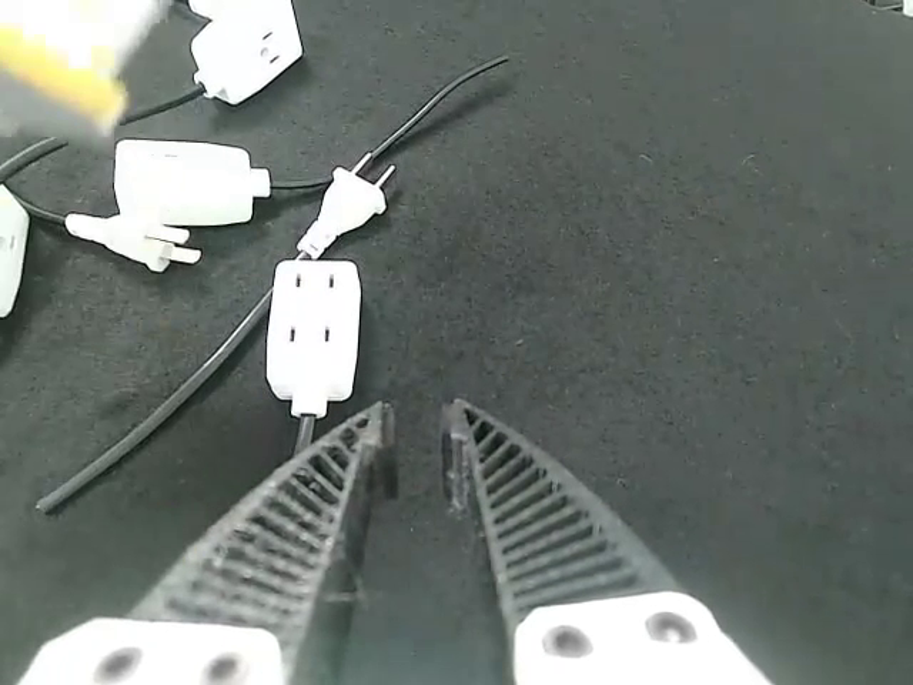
**In photo terms, if a rope tied to the white adapter at (311, 338) is pulled rightwards, does the white adapter at (311, 338) move away from the centre or toward the centre?**
toward the centre

**To centre the small plug at (150, 243) in a zoomed-in view, which direction should the image itself be dragged, left or right?**
right

**For the shortest reach from an image edge to the white adapter at (311, 338), should the arm enter from the right or left edge?**
left

**If the arm reached for the image centre instead of the small plug at (150, 243), which way would it be off from the small plug at (150, 243), left or right?**
right

